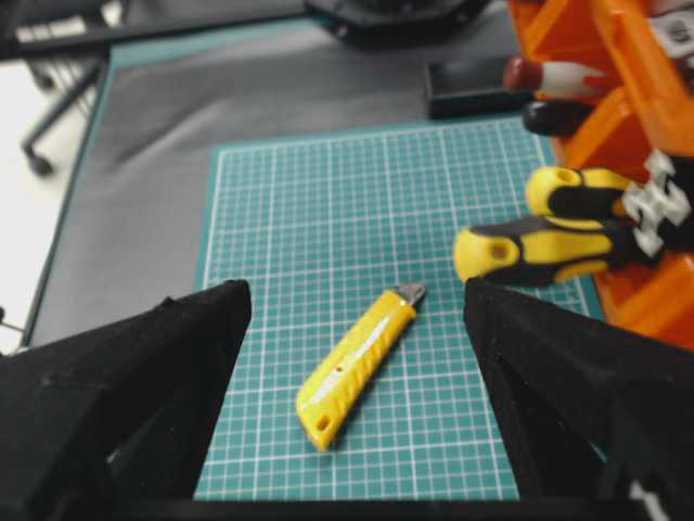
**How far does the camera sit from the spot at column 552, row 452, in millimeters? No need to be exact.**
121 mm

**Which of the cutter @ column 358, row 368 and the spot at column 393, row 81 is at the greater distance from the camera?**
The spot at column 393, row 81

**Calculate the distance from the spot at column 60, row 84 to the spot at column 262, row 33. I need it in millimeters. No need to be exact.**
1576 mm

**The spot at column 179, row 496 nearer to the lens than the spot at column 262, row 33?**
Yep

